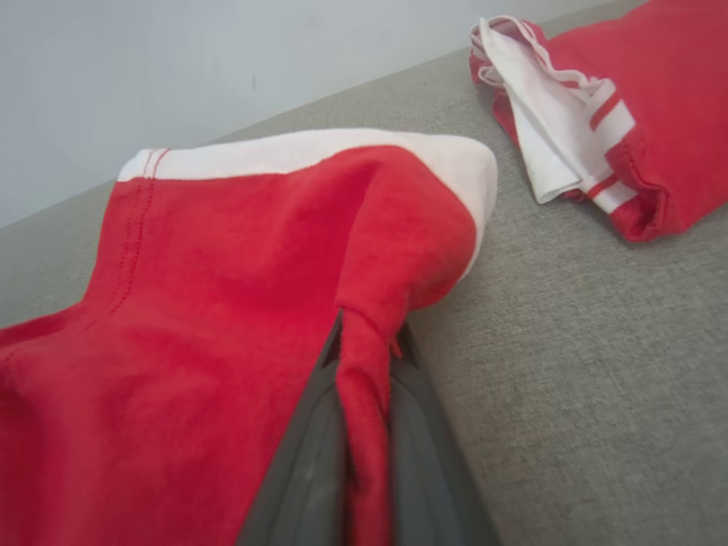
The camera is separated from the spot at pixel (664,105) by 13.2 centimeters.
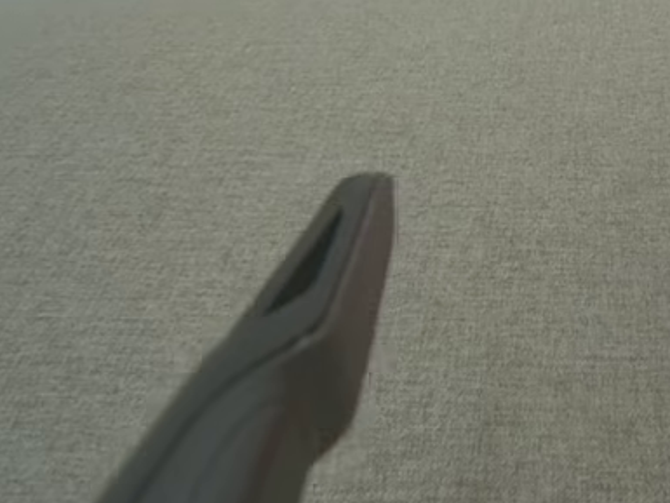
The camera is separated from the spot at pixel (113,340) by 24.7 centimeters.
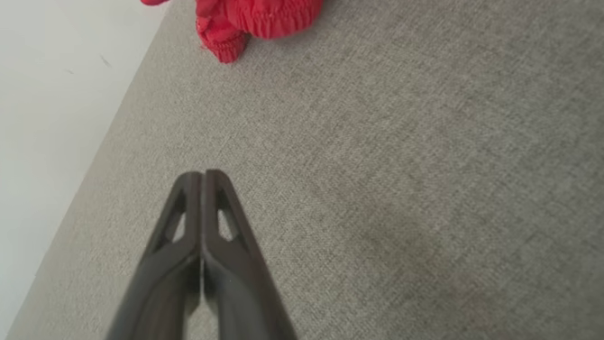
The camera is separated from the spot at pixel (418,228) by 15.3 centimeters.
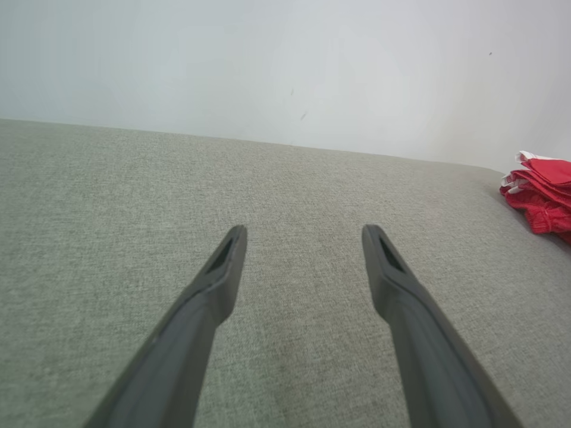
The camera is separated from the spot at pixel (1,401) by 9.9 centimeters.
